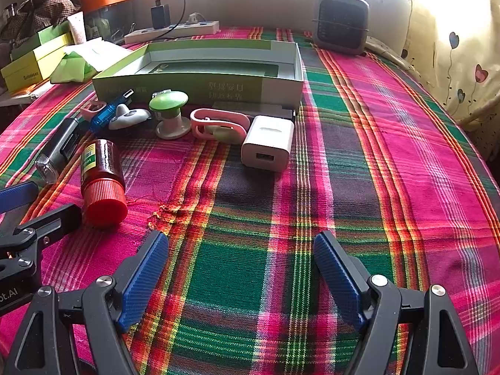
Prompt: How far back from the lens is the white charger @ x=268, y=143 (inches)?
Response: About 5.9 in

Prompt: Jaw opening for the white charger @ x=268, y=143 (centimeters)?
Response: About 3.2 cm

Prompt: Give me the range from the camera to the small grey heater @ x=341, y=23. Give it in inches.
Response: About 14.0 in

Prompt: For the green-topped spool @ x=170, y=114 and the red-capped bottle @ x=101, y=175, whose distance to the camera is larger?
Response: The green-topped spool

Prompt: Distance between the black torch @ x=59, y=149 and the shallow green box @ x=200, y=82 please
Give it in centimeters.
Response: About 14.8 cm

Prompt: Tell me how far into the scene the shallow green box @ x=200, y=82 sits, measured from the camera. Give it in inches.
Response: About 8.1 in

